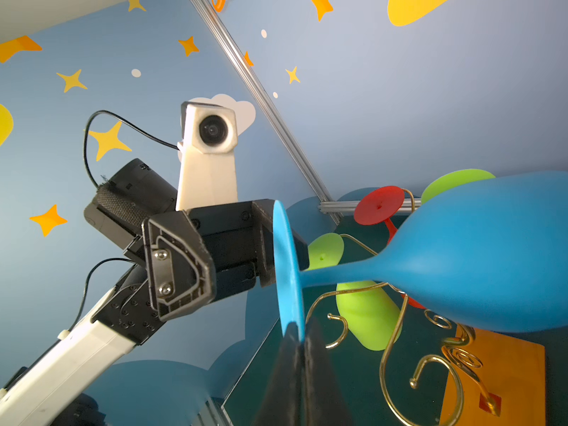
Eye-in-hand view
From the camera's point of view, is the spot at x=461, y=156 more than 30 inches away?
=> no
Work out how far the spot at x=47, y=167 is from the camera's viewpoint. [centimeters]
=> 56.3 centimeters
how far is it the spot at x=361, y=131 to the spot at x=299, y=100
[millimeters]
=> 220 millimeters
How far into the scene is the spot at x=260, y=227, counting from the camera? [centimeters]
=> 20.2 centimeters
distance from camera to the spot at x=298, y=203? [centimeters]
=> 94.0 centimeters
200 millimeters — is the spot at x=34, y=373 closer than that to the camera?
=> no
